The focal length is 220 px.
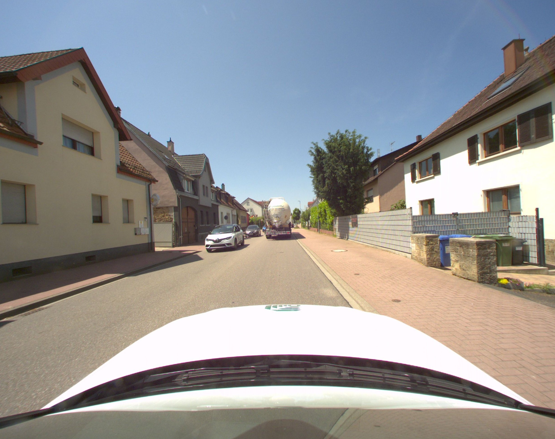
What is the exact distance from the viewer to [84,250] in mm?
9364

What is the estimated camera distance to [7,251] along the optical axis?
6767 millimetres

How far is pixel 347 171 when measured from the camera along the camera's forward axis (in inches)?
549

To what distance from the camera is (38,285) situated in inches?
241

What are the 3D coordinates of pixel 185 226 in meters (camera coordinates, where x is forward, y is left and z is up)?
(19.97, 8.39, -0.65)

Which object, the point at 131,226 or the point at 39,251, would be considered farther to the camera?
the point at 131,226

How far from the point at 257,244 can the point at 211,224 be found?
41.6ft

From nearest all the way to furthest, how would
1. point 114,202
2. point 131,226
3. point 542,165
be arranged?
point 542,165
point 114,202
point 131,226

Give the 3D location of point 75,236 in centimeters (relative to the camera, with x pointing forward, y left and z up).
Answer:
(902, 824, -69)

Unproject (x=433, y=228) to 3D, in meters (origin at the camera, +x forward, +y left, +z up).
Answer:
(8.26, -5.97, -0.33)

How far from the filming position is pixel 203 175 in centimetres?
2417

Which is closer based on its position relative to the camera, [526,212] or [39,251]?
[39,251]

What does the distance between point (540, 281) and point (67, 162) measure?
634 inches

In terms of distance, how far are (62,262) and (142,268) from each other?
2.97 meters

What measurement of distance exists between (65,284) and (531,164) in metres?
16.3

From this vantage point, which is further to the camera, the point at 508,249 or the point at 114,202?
the point at 114,202

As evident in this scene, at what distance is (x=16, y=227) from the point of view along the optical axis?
7.05 metres

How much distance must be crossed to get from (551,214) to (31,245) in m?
18.1

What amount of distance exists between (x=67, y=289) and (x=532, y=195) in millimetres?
15683

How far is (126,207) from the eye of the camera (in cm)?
1254

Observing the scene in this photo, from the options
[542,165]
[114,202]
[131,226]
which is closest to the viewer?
[542,165]

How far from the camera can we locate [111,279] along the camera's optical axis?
6.77 metres

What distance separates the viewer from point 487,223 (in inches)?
323
